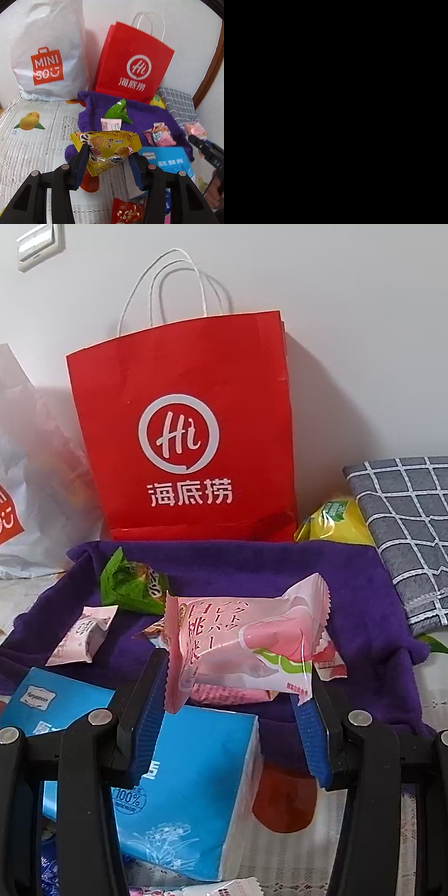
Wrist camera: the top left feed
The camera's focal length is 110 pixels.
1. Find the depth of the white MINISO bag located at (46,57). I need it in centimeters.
20.1 centimeters
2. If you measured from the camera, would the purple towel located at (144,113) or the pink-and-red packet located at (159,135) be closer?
the pink-and-red packet
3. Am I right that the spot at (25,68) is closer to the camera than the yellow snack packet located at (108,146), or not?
no
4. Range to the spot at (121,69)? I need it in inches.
12.1 inches
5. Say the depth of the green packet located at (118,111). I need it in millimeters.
278 millimeters
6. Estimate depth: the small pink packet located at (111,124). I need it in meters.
0.261 meters
